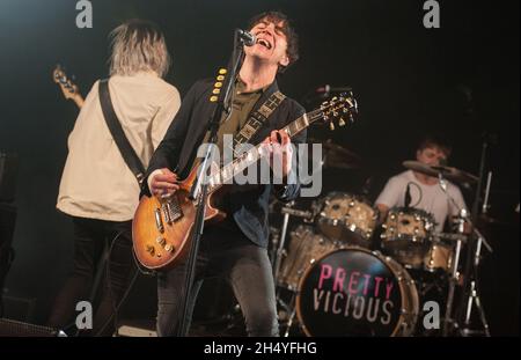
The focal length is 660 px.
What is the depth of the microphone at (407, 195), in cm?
563.3
